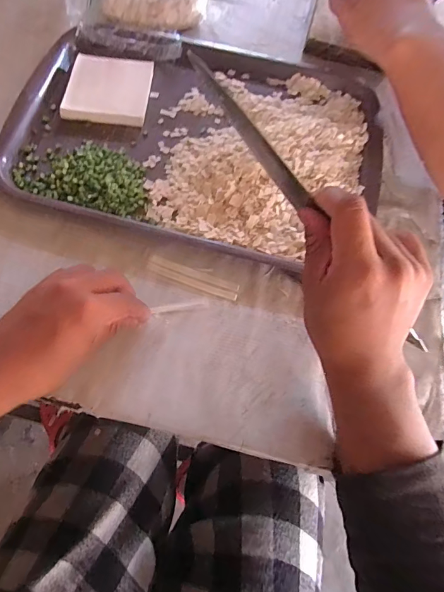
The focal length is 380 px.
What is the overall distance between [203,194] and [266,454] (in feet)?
0.894

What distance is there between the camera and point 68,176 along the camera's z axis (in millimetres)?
404

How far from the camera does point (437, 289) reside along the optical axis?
1.432ft

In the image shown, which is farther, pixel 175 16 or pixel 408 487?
pixel 175 16

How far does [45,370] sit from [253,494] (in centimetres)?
28.4

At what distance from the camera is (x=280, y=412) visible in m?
0.348

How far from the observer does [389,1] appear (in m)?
0.490

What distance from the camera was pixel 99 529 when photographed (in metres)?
0.378

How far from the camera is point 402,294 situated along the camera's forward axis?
11.21 inches

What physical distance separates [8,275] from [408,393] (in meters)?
0.374

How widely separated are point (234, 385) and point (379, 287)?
0.488ft

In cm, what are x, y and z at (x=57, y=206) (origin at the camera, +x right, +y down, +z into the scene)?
(-18.0, -9.4, 39.3)

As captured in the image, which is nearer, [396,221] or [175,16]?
[396,221]

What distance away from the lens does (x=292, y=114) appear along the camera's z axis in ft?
1.628

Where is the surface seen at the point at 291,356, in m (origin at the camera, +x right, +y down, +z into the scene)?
(0.062, 0.060, 0.376)

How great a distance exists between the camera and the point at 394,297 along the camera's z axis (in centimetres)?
28.1

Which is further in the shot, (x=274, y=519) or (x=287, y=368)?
(x=274, y=519)

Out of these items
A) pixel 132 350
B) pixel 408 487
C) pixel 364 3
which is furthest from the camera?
pixel 364 3

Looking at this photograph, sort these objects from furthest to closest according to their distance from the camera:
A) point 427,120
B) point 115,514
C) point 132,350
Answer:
1. point 427,120
2. point 115,514
3. point 132,350

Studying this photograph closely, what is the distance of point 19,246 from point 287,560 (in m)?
0.440

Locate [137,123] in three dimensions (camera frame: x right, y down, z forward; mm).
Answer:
(-106, -204, 462)

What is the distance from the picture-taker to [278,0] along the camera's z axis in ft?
2.067

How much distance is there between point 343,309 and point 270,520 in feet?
0.885
